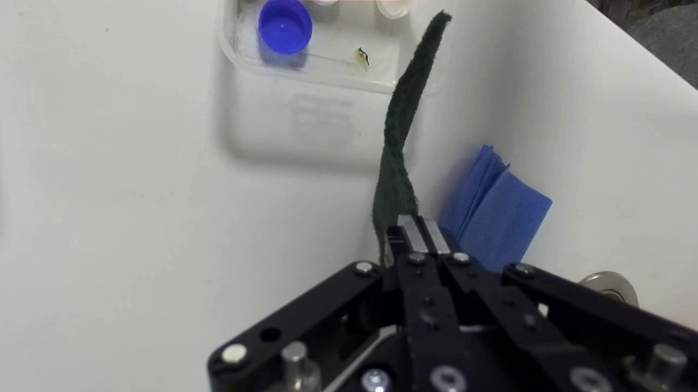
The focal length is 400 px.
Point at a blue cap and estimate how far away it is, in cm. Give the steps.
Pixel: (284, 17)
Edges: (258, 27), (312, 27)
Span in the image = 312 - 258 = 54 px
Real span ≈ 3.9 cm
Depth = focal length * real span / span in the image = 400 * 3.9 / 54 = 28.9 cm
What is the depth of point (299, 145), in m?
0.32
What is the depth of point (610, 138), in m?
0.48
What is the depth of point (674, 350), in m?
0.09
